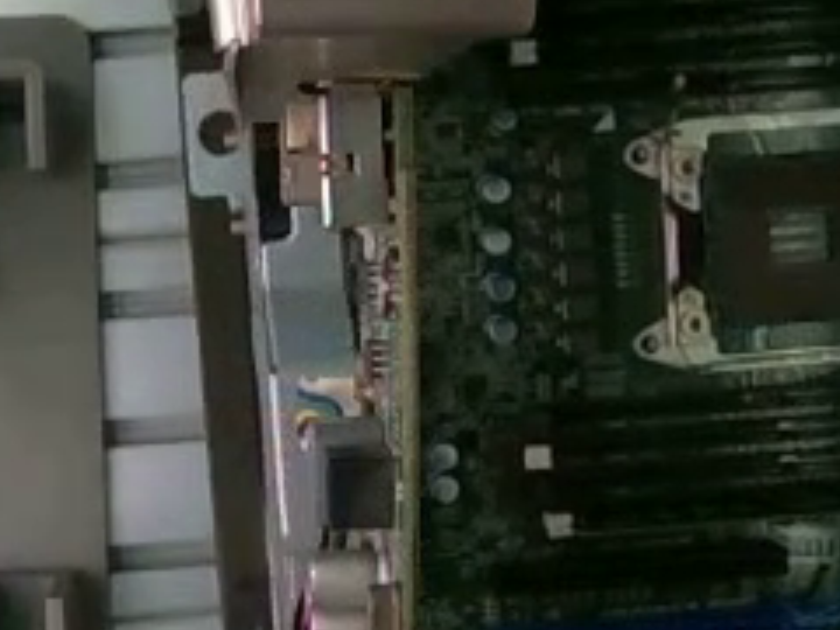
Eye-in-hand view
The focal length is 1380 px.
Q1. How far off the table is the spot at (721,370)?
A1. Its height is 1.8 centimetres.

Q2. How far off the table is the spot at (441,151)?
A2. Its height is 1.9 centimetres.

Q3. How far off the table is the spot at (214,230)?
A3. Its height is 1.8 centimetres.

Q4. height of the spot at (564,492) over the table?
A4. Its height is 2.4 centimetres.

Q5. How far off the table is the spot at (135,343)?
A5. Its height is 0.0 centimetres.

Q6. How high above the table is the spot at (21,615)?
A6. Its height is 2.3 centimetres.

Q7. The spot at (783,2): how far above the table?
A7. Its height is 1.8 centimetres.

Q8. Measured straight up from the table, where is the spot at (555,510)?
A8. Its height is 3.0 centimetres.

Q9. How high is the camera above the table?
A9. The camera is at 42.9 centimetres.

